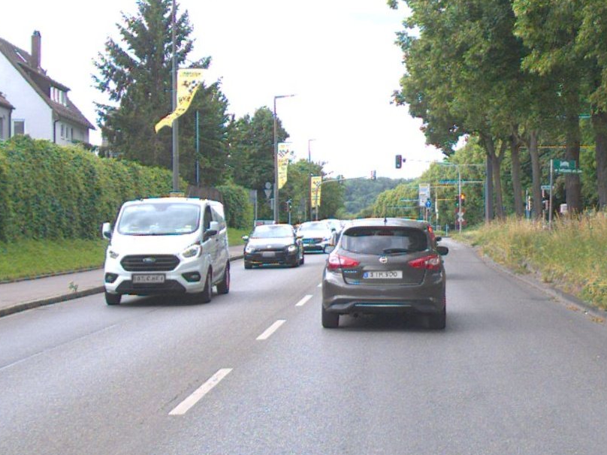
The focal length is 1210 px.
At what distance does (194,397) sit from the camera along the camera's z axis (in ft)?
34.9

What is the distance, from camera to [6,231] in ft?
115

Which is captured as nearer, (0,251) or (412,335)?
(412,335)

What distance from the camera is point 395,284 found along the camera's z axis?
1639 centimetres

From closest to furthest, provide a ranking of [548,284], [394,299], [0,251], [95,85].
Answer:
[394,299] < [548,284] < [0,251] < [95,85]

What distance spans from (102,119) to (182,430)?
7090 cm

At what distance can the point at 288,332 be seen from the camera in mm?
16778

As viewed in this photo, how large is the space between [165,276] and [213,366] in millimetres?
10669

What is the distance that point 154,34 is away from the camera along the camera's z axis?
76281 mm

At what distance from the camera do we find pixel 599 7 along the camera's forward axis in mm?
19544

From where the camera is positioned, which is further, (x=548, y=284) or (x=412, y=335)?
(x=548, y=284)

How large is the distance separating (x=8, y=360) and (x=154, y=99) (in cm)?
6340

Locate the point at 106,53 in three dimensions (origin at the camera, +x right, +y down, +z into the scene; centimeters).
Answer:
(-1214, -1031, 7682)

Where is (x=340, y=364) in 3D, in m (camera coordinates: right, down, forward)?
(0.40, 1.38, 12.92)

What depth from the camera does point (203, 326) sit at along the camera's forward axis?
18.3m

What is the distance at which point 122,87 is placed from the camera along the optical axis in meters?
76.0

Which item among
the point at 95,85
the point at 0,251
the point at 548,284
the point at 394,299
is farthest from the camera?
the point at 95,85

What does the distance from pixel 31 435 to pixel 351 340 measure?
23.3 ft

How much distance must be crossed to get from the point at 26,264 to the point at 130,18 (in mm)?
45742

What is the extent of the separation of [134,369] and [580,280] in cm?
1335

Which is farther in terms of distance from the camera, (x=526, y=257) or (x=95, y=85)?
(x=95, y=85)

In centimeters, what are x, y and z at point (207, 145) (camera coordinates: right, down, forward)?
(-599, -493, 7752)

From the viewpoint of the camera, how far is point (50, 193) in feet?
132
